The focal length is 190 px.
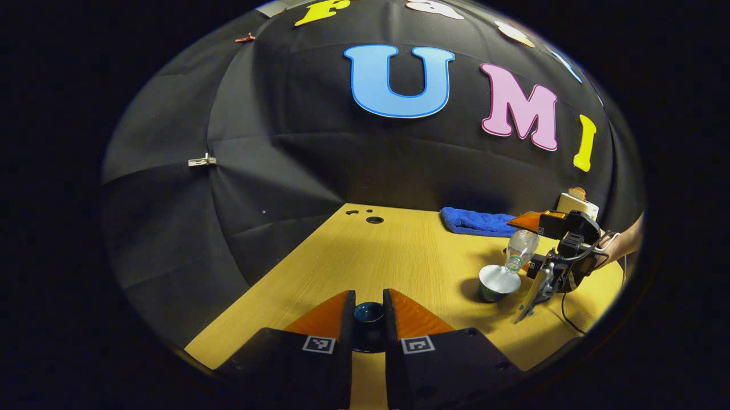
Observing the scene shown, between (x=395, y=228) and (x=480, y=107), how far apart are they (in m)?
0.510

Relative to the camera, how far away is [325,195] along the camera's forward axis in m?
0.669

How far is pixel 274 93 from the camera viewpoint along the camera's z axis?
459mm

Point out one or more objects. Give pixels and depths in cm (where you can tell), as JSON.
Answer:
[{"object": "clear water bottle", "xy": [519, 247]}, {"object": "small dark blue teacup lid", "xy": [369, 315], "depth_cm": 9.4}, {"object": "wooden table", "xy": [399, 256], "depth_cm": 38.6}, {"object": "blue folded cloth", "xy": [477, 222], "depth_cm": 50.7}]

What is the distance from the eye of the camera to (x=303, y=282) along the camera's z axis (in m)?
0.287

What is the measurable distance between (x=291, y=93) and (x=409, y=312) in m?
0.688

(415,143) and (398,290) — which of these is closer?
(398,290)

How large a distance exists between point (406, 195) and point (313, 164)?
0.350m

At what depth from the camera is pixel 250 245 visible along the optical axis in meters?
0.562

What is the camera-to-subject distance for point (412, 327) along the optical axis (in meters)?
0.071

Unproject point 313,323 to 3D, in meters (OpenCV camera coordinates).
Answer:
(-0.028, 0.070, 0.074)

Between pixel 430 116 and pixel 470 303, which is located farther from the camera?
pixel 430 116

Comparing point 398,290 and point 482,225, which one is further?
point 482,225

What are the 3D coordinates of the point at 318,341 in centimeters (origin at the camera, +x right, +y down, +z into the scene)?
(-2.1, 7.0, 5.9)

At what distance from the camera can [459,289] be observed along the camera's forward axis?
10.36 inches

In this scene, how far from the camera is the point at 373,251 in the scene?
0.404m

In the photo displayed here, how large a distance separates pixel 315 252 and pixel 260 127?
1.734 ft

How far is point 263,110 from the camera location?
48.4cm
